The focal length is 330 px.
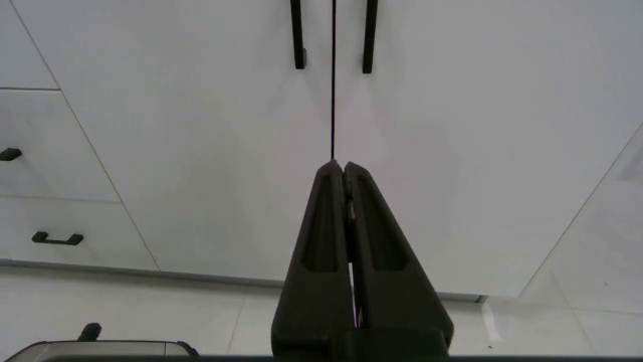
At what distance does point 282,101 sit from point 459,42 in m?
0.225

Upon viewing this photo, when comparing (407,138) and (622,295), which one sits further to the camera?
(622,295)

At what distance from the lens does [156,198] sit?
586 mm

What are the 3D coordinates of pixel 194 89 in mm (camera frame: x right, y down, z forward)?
(-169, -127, 441)

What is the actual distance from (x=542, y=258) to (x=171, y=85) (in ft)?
2.255

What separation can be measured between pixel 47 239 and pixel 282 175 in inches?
21.89

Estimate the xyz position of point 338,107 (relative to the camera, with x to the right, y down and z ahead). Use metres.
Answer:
(0.025, -0.102, 0.437)

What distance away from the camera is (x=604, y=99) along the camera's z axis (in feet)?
1.316

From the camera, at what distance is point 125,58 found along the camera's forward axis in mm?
422

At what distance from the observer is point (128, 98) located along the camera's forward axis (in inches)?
18.11

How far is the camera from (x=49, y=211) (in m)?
0.643

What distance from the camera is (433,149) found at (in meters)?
0.468

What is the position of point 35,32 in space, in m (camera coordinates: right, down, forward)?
(-0.360, -0.193, 0.414)

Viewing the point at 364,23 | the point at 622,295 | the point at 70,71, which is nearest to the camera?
the point at 364,23

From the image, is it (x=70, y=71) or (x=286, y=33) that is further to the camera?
(x=70, y=71)

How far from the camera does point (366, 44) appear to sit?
362 millimetres

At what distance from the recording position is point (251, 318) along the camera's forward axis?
2.484 feet

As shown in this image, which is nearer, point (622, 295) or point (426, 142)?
point (426, 142)

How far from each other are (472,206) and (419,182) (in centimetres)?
10.5

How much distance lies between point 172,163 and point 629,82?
0.628 metres

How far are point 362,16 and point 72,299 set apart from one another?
91.4 centimetres

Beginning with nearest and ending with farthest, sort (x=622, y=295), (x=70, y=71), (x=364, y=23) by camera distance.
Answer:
(x=364, y=23)
(x=70, y=71)
(x=622, y=295)

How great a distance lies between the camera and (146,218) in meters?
0.626
